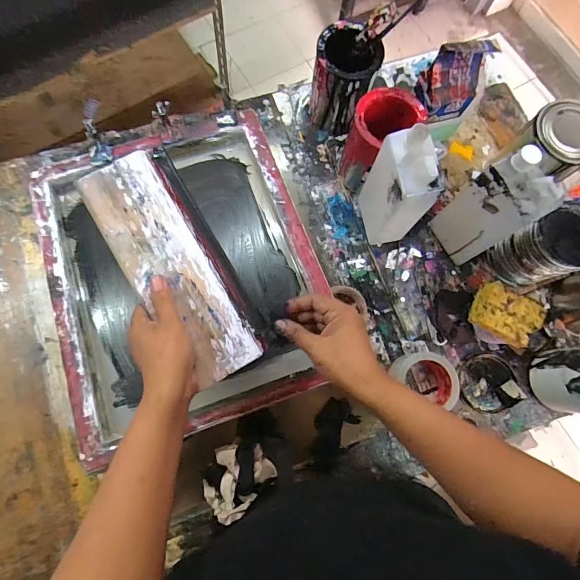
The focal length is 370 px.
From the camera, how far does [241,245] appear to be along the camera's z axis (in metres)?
0.629

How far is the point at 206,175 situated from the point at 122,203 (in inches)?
9.50

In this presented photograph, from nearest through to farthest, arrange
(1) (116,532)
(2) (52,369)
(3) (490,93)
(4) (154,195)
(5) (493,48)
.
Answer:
(1) (116,532), (4) (154,195), (5) (493,48), (2) (52,369), (3) (490,93)

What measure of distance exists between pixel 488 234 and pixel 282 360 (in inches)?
14.34

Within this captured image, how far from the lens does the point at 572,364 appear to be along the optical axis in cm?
56.1

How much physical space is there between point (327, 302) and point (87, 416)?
376mm

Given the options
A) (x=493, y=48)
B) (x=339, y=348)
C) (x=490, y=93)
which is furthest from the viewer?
(x=490, y=93)

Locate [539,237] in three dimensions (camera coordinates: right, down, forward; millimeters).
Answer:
(365, -76, 538)

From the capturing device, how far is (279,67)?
1976mm

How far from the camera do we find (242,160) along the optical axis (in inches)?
27.12

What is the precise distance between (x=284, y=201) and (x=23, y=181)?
1.560ft

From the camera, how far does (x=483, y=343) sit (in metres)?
0.638

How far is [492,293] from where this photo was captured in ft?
1.856

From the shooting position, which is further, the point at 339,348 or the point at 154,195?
the point at 154,195

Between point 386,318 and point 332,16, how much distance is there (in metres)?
1.805

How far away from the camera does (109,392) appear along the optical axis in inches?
21.72

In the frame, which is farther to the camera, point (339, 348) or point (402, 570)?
point (402, 570)

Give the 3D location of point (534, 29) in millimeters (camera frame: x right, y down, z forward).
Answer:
(1220, -1303, 1834)

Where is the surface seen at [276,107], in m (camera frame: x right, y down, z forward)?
(-0.027, -0.363, 0.730)

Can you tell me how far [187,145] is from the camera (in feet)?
2.256

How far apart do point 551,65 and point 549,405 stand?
1924mm

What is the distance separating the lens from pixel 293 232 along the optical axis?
0.609 metres

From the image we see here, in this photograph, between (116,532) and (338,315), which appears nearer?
(116,532)
